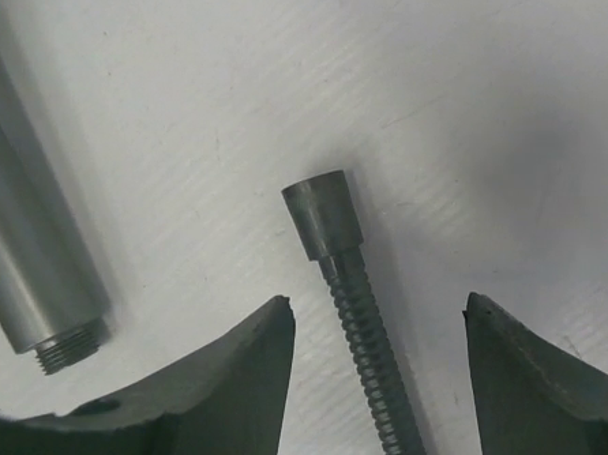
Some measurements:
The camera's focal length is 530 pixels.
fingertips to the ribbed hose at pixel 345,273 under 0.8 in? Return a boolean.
false

